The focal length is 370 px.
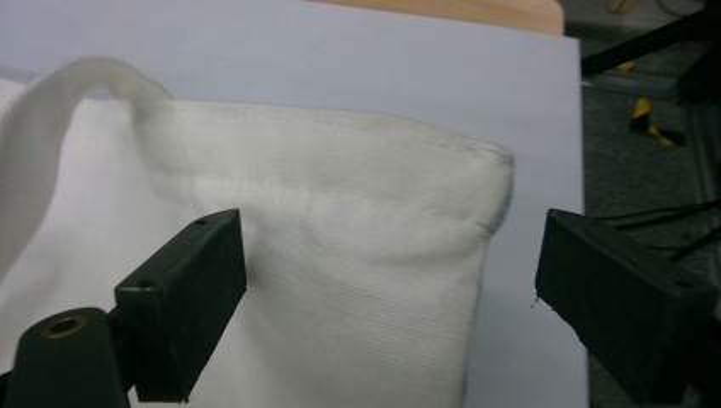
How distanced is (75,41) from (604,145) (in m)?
1.067

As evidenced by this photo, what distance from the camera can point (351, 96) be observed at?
242mm

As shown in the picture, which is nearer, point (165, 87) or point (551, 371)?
point (551, 371)

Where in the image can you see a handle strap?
[51,109]

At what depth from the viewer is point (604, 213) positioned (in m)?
0.855

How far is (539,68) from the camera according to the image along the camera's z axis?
247 millimetres

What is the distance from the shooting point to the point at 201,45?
271 millimetres

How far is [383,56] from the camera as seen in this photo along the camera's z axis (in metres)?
0.257

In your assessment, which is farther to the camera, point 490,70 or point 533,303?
point 490,70

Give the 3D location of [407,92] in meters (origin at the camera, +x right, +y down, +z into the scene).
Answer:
(0.031, -0.072, 0.241)

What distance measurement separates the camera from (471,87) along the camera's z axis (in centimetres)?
24.1

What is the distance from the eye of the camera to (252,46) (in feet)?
0.878

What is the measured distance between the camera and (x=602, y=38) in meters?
1.067

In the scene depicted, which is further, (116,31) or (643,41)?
(643,41)

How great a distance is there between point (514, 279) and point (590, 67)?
1.052 meters

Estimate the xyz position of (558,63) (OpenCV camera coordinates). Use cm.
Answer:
(13.5, -9.5, 24.9)

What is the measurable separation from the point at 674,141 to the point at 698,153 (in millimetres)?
56

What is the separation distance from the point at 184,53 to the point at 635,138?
107.5 centimetres
